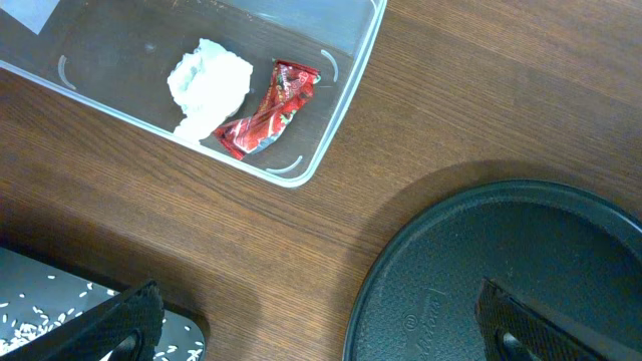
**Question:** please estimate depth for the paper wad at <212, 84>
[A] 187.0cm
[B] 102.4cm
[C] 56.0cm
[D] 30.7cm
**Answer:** [D]

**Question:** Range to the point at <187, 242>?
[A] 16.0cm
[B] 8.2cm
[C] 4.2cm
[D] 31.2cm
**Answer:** [D]

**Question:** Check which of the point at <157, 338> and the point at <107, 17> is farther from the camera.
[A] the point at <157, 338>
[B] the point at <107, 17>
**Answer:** [B]

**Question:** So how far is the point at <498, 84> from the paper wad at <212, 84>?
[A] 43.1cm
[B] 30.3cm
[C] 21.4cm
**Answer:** [B]

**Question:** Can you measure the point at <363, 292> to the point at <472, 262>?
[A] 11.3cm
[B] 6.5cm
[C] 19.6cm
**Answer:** [A]

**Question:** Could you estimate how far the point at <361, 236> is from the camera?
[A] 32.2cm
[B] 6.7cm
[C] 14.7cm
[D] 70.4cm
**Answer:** [A]

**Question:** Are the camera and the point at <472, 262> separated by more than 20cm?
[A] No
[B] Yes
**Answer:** [B]

